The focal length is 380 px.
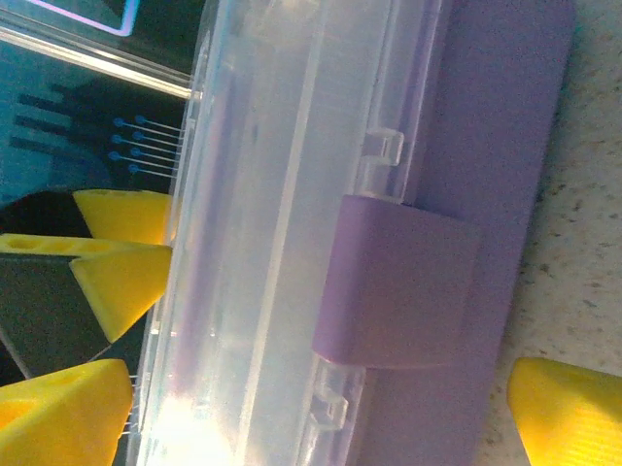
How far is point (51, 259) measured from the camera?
125mm

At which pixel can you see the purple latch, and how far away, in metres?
(398,282), 0.104 metres

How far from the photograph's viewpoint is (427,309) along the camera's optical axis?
0.364 feet

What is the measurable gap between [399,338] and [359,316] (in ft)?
0.06

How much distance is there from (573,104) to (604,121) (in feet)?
0.05

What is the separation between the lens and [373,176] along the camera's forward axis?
0.10m

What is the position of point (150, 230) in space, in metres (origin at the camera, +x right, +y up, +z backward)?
(-0.098, 0.004, -0.229)

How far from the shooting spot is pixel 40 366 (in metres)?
0.13

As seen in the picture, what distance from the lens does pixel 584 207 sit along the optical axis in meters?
0.15

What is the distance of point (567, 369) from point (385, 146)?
6.8cm

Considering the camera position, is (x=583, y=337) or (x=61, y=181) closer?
(x=583, y=337)

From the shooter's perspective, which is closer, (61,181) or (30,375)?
(30,375)

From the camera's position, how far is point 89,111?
0.76m

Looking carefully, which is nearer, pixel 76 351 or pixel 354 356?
pixel 354 356

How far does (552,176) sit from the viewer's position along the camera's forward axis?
161mm

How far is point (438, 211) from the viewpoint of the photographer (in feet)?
0.37

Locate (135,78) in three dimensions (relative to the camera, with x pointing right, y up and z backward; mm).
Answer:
(-374, 336, -797)
